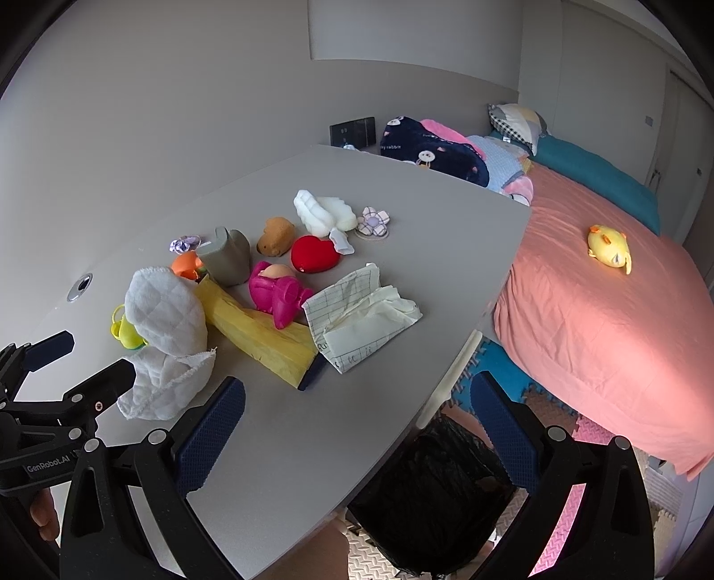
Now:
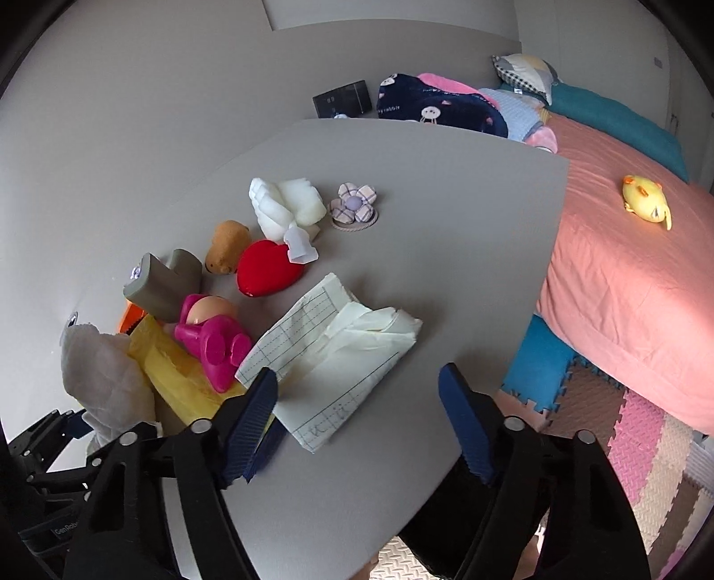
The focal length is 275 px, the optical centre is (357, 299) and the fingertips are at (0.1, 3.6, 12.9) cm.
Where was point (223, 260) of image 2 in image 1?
[276, 244]
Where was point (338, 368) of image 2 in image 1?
[374, 324]
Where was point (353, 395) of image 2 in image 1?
[377, 344]
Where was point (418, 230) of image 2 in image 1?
[416, 246]
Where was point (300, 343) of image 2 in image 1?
[345, 301]
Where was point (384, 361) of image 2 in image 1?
[399, 329]
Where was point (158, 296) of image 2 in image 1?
[227, 259]
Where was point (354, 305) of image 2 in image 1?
[391, 287]
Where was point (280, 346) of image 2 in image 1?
[336, 300]
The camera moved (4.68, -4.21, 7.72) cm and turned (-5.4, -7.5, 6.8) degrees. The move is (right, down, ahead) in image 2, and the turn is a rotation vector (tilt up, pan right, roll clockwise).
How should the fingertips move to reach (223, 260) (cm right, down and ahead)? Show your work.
In image 1: (276, 244)
Lens distortion: too large to triangulate
Depth by eye ≈ 19.1 cm
Right of the camera ≈ -10.3 cm
Down from the camera ≈ -3.0 cm
From the fingertips = (right, down, depth) − fingertips = (-10.3, -3.0, 19.1) − (0.1, 3.6, 12.9) = (-10.4, -6.6, 6.2) cm
Between the fingers? no
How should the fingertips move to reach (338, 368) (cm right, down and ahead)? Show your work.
In image 1: (374, 324)
Lens distortion: small
Without the rotation = (374, 324) rotated by (5.4, 7.5, -6.8) degrees = (412, 294)
Disparity in x = 412 − 338 = 74 px
Pixels from centre = 412 − 357 = 55 px
Depth = (focal length × move right − pixels from centre × move ahead) / disparity = (275 × 4.68 − 55 × 7.72) / 74 = (1287 − 424.6) / 74 = 862.4 / 74 = 11.7 cm
Right of the camera = (x − centre x) × depth / focal length = (338 − 357) × 11.7 / 275 = -0.8 cm
Down from the camera = (y − centre y) × depth / focal length = (368 − 299) × 11.7 / 275 = 2.9 cm
From the fingertips = (right, down, depth) − fingertips = (-0.8, 2.9, 11.7) − (0.1, 3.6, 12.9) = (-0.9, -0.7, -1.2) cm
Between the fingers? yes
